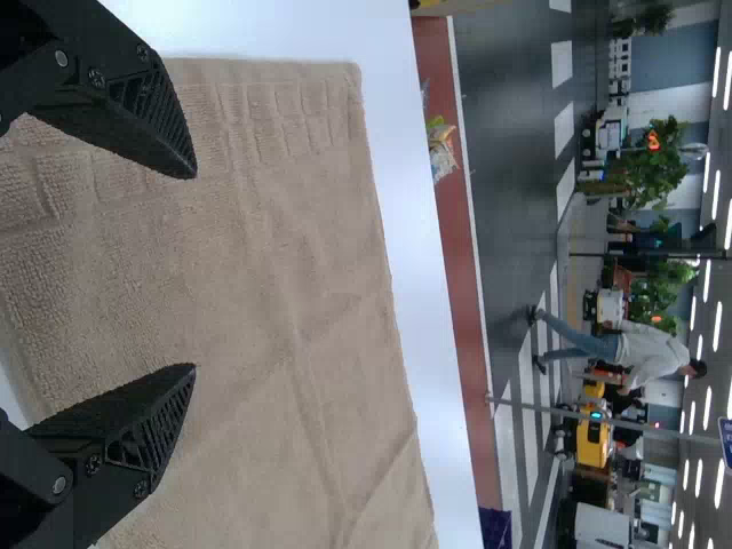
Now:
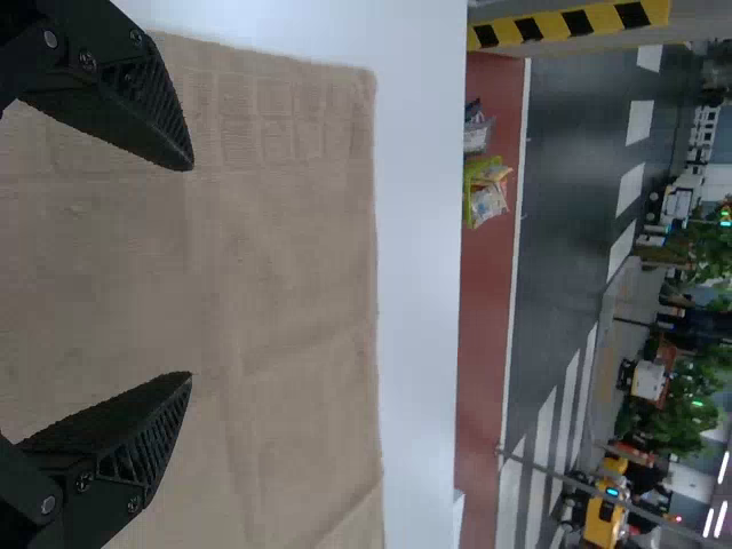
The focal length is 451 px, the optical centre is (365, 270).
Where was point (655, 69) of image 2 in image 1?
[567, 9]
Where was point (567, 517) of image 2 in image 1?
[560, 447]
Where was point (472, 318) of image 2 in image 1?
hidden
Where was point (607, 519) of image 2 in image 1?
[596, 441]
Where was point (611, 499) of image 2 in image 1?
[596, 420]
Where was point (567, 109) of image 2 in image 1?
[494, 60]
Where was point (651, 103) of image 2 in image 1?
[569, 43]
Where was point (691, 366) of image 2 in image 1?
[645, 286]
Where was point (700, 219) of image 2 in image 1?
[631, 147]
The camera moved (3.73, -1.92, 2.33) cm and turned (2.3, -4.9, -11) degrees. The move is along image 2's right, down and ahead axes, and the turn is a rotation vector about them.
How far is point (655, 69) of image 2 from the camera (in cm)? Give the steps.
In image 1: (567, 9)
Lens distortion: small
With the camera's turn undone = (567, 9) rotated by (-2.3, 4.9, 11) degrees = (657, 69)
Shift in x = 657 - 655 = 2 px, too small to triangulate
Depth ≈ 637.6 cm
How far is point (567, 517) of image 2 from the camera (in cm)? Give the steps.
In image 1: (560, 447)
Lens distortion: small
With the camera's turn undone = (560, 447) rotated by (-2.3, 4.9, 11) degrees = (570, 516)
Shift in x = 570 - 567 = 3 px, too small to triangulate
Depth ≈ 659.6 cm
